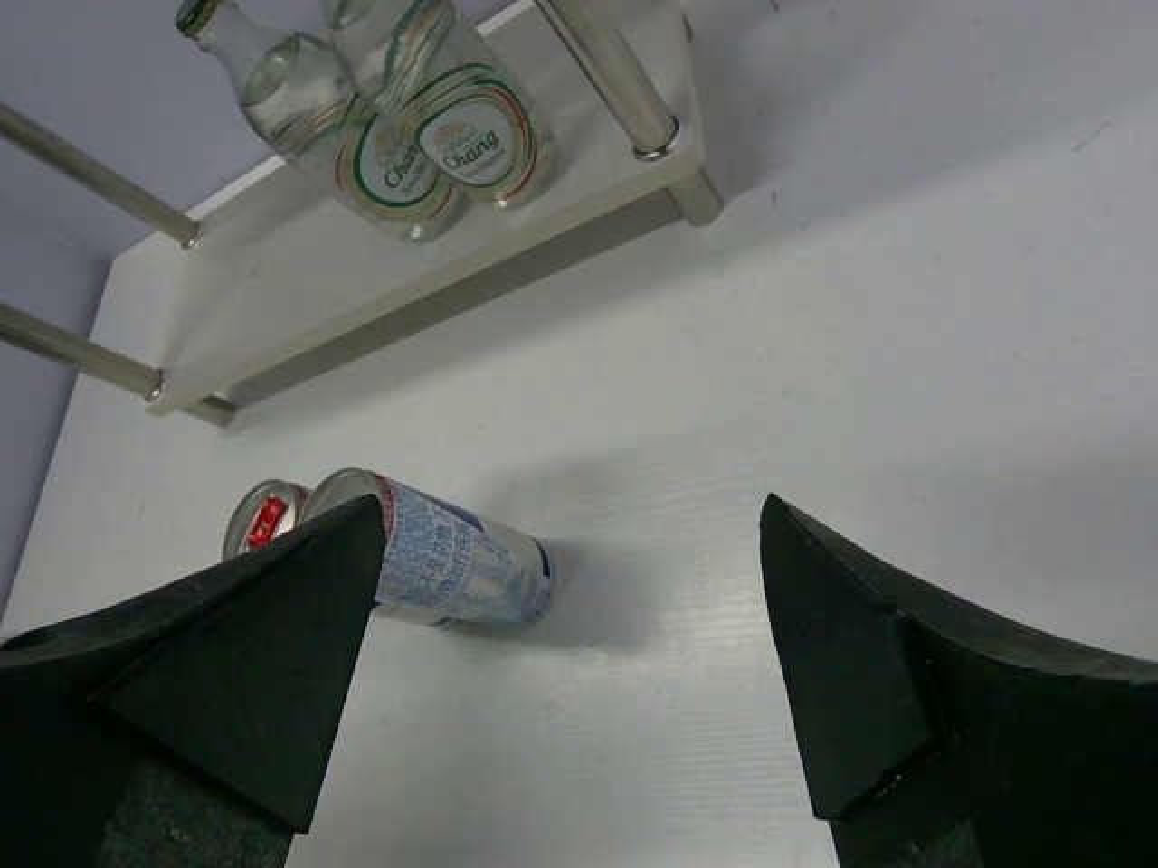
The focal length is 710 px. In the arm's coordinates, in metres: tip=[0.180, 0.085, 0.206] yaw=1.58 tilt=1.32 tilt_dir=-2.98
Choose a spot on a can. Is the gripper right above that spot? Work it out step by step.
Can: pixel (266, 510)
Where the gripper would land: (827, 631)
Offset right in the image ≈ -0.216 m
Offset up in the image ≈ 0.052 m
Image right, in the arm's axes = (cos(yaw), sin(yaw)) = (cos(1.58), sin(1.58)) = (-0.009, 1.000)
Image up, in the arm's axes = (-sin(yaw), cos(yaw)) = (-1.000, -0.009)
Move = offset right × image right + offset up × image up = -0.216 × (-0.009, 1.000) + 0.052 × (-1.000, -0.009) = (-0.050, -0.216) m
Goal = tip + move = (0.180, 0.085) + (-0.050, -0.216) = (0.130, -0.131) m
Length of the move = √((-0.050)² + (-0.216)²) = 0.222 m
Lined up (within 0.02 m)? 0.222 ≥ 0.02, so no
